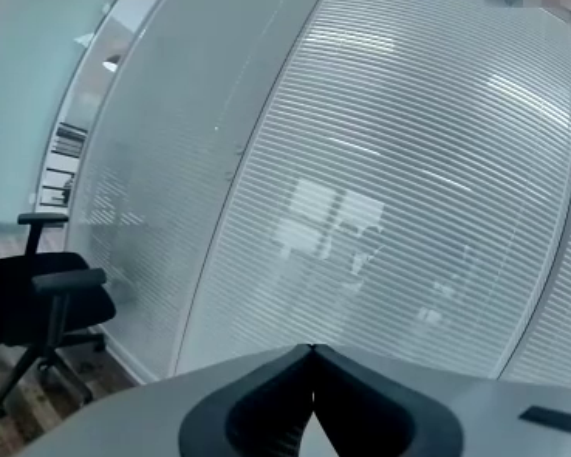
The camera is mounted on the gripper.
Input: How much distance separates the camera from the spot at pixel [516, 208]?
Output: Around 52.0 centimetres.
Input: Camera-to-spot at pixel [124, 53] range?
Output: About 114.3 centimetres from the camera.
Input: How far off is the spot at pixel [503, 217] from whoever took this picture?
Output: About 53.4 centimetres from the camera.
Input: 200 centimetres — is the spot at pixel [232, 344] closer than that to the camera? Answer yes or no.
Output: yes
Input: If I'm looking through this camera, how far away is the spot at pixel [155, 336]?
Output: Maybe 94.8 centimetres.
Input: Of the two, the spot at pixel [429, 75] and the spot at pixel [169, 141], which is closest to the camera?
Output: The spot at pixel [429, 75], I think.
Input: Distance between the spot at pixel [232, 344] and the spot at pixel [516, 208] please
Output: They're about 106.4 centimetres apart.
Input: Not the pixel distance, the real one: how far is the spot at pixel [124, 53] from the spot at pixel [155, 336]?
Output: Around 167.2 centimetres.
